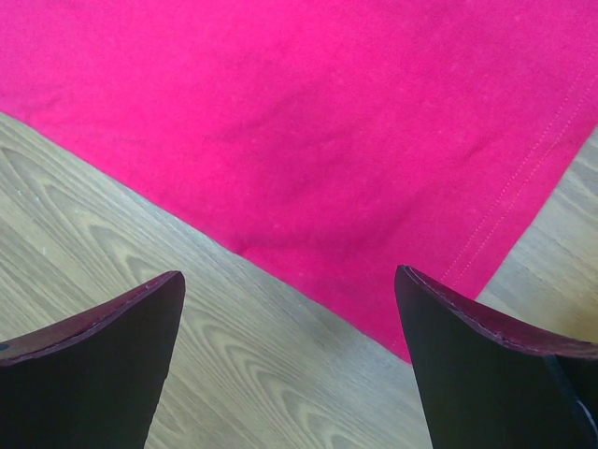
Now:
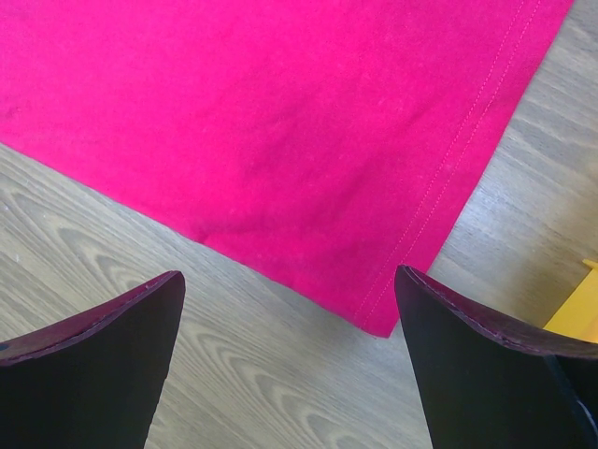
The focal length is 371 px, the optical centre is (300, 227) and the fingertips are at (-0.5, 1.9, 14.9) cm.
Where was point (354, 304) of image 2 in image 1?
[393, 332]
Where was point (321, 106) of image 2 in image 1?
[379, 129]
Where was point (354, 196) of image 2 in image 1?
[404, 224]
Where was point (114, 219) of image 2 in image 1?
[149, 221]
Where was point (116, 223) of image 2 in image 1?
[151, 225]
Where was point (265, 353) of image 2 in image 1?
[295, 370]
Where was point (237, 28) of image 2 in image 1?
[298, 41]
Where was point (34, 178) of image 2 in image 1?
[69, 171]
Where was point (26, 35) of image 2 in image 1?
[74, 25]
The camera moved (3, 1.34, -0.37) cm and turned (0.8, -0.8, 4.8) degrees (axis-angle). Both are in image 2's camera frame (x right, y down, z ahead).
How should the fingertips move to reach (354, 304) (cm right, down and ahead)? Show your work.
Match in image 1: (393, 332)
Lens distortion: small
Without the rotation = (393, 332) rotated by (-0.8, 0.8, -4.8) degrees = (408, 330)
Shift in x = 408 - 354 = 54 px
Pixels from centre = 408 - 300 = 108 px
Depth = (focal length * move right - pixels from centre * move ahead) / shift = (371 * 3 - 108 * (-0.37)) / 54 = (1113 - (-39.96)) / 54 = 1152.96 / 54 = 21.4 cm
Right of the camera = (x - centre x) * depth / focal length = (354 - 300) * 21.4 / 371 = 3.1 cm
Down from the camera = (y - centre y) * depth / focal length = (304 - 227) * 21.4 / 371 = 4.4 cm
Offset = (right, down, depth) - fingertips = (3.1, 4.4, 21.4) - (-0.5, 1.9, 14.9) = (3.6, 2.5, 6.5) cm
Between the fingers? no
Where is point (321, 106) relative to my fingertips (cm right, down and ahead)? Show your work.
Match in image 1: (379, 129)
Lens distortion: small
Without the rotation = (379, 129) rotated by (-0.8, 0.8, -4.8) degrees = (376, 128)
Shift in x = 376 - 321 = 55 px
Pixels from centre = 376 - 300 = 76 px
Depth = (focal length * move right - pixels from centre * move ahead) / shift = (371 * 3 - 76 * (-0.37)) / 55 = (1113 - (-28.12)) / 55 = 1141.12 / 55 = 20.7 cm
Right of the camera = (x - centre x) * depth / focal length = (321 - 300) * 20.7 / 371 = 1.2 cm
Down from the camera = (y - centre y) * depth / focal length = (106 - 227) * 20.7 / 371 = -6.8 cm
Offset = (right, down, depth) - fingertips = (1.2, -6.8, 20.7) - (-0.5, 1.9, 14.9) = (1.7, -8.7, 5.8) cm
Between the fingers? no
